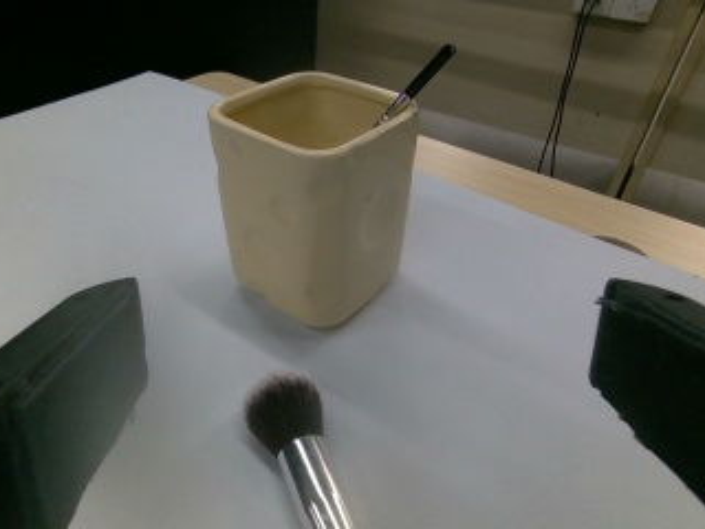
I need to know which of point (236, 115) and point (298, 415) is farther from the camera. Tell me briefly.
Point (236, 115) is further away.
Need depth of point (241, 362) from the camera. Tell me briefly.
Estimated at 0.244 m.
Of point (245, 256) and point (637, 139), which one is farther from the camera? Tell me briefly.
Point (637, 139) sits farther back.
